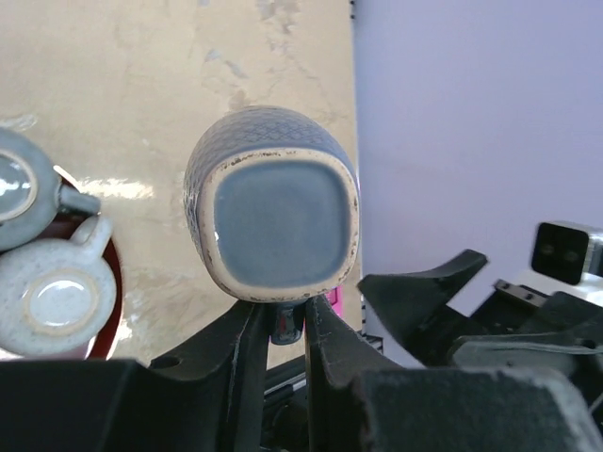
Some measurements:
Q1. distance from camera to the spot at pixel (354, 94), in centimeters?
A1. Approximately 73.5 cm

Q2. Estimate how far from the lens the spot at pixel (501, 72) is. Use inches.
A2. Approximately 23.7 in

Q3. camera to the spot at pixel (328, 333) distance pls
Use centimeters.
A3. Approximately 9.1 cm

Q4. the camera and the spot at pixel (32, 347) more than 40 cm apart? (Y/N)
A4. N

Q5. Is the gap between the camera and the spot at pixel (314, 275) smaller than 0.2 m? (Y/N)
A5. Y

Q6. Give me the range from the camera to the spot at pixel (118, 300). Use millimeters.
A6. Approximately 376 mm

